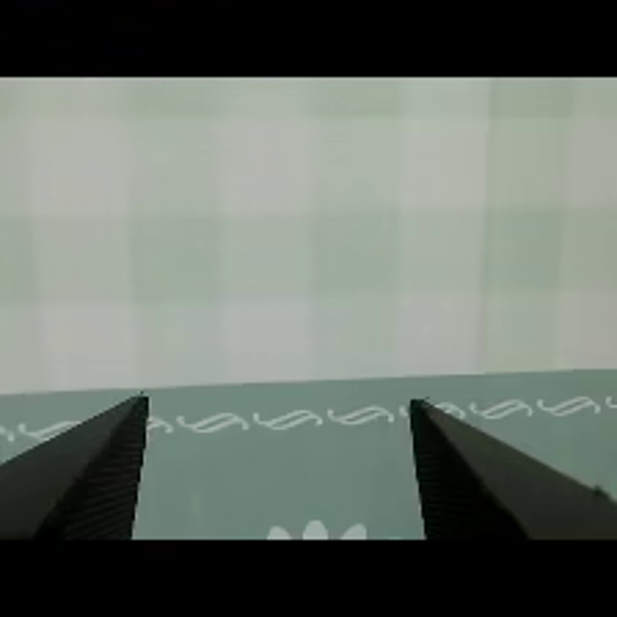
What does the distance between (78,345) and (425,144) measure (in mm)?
176

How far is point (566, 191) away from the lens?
302 millimetres

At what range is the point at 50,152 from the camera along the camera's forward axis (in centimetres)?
27.3

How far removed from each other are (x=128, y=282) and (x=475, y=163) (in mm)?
162

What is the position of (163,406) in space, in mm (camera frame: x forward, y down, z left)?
(302, 40, 56)

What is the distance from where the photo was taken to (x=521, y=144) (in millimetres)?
295

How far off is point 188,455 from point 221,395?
3.3 cm

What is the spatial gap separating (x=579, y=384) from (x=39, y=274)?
258 mm

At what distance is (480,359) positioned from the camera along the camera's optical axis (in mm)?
316

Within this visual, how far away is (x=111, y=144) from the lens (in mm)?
274

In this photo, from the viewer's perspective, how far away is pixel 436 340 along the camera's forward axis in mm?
311

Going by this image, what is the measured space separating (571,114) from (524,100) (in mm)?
23

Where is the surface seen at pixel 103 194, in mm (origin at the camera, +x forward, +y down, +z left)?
(278, -53, 78)

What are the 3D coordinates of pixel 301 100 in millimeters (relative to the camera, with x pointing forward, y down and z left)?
(280, -93, -6)

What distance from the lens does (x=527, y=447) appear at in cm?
32.8

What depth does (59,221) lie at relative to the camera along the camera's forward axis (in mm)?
279

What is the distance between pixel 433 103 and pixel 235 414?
16.5 cm

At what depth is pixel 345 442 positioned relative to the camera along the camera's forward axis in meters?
0.316
